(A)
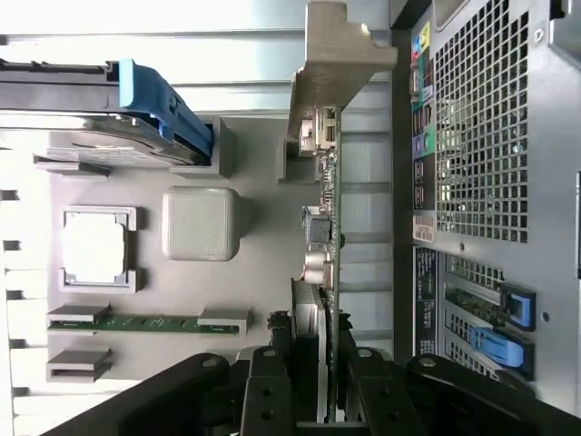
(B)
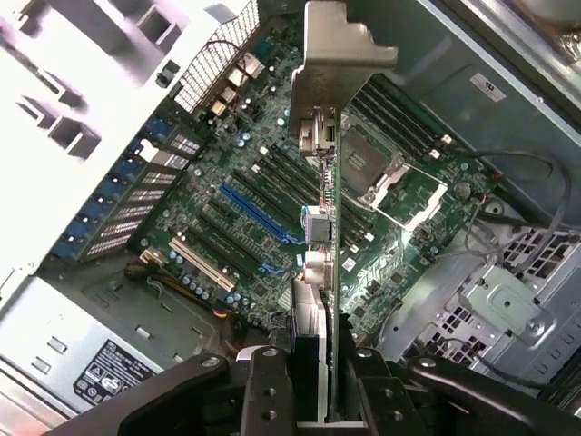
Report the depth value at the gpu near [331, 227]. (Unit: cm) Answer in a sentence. The gpu near [331, 227] sits about 13.3 centimetres away.
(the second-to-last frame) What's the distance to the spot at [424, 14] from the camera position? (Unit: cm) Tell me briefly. Roughly 23.7 centimetres from the viewpoint.
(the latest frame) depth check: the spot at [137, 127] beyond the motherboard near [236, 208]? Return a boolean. False
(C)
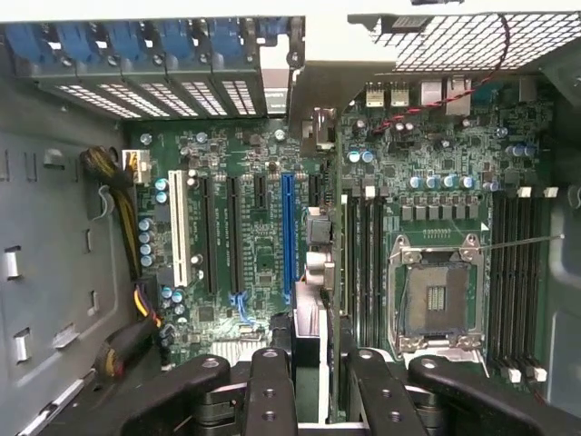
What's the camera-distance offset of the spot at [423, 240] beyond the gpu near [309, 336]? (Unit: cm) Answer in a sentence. The gap is 15.7 centimetres.
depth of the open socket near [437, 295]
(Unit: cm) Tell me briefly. 28.2 centimetres.
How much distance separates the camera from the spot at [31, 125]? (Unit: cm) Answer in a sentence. Its depth is about 16.8 centimetres.
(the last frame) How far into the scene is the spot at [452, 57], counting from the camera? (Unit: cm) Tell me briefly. Estimated at 20.1 centimetres.
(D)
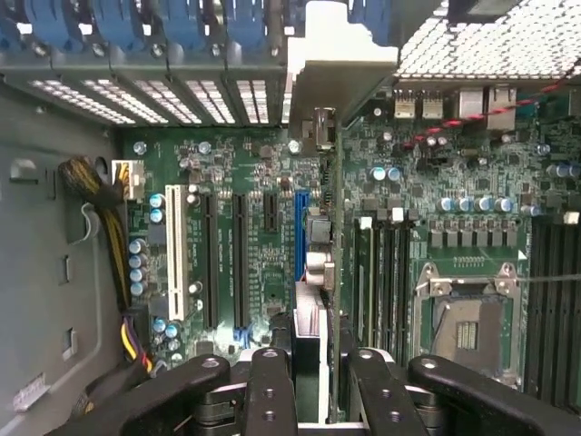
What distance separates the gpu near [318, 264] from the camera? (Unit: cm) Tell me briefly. Estimated at 13.7 centimetres.
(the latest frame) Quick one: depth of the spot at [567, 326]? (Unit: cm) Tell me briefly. Approximately 25.0 centimetres.
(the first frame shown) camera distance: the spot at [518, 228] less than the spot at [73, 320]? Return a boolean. True
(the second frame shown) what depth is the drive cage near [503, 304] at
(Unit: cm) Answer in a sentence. The drive cage near [503, 304] sits about 33.6 centimetres away.
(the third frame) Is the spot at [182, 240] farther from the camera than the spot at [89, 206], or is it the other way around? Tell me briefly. Looks like the spot at [182, 240].
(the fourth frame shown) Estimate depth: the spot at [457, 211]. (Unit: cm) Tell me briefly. Around 24.2 centimetres.
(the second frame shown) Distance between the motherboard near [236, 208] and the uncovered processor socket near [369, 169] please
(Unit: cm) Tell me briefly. Estimated: 15.4 centimetres.
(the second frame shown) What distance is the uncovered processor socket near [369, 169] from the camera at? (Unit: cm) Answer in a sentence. I'd estimate 39.8 centimetres.
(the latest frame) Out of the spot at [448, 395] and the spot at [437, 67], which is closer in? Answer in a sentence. Pretty sure it's the spot at [448, 395].
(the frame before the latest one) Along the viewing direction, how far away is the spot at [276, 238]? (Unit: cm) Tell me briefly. Around 27.6 centimetres.
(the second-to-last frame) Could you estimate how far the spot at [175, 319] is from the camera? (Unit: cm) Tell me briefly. Somewhere near 28.0 centimetres.
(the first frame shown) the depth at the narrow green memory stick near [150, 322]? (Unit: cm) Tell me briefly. 26.4 centimetres, roughly.
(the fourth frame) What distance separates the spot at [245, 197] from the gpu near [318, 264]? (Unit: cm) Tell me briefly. Looks like 10.7 centimetres.
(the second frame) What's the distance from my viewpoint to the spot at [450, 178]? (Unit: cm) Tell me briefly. 40.5 centimetres from the camera.
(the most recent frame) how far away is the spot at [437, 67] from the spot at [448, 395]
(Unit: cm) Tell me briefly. roughly 15.6 centimetres
